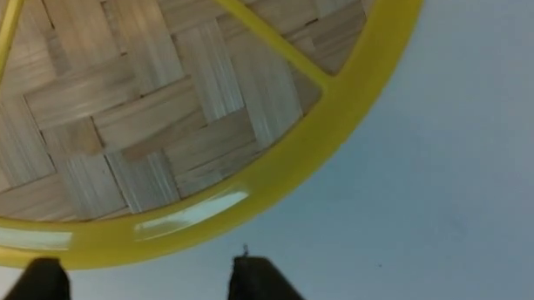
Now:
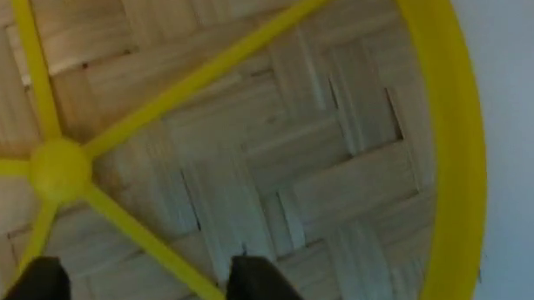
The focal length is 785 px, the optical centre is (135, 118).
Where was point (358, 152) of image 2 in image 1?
out of view
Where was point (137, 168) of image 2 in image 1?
out of view
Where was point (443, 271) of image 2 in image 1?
out of view
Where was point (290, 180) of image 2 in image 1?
out of view
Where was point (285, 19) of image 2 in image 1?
out of view
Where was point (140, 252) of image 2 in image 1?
out of view
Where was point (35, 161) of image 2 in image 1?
out of view
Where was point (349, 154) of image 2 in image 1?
out of view
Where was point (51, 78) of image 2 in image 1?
out of view
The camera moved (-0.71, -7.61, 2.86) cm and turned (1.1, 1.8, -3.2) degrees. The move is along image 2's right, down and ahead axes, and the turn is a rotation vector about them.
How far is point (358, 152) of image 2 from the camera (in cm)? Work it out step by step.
In image 1: out of view, so can't triangulate
Estimated depth ≈ 19.7 cm
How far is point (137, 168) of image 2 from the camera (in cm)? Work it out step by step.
In image 1: out of view, so can't triangulate
Estimated depth ≈ 18.2 cm
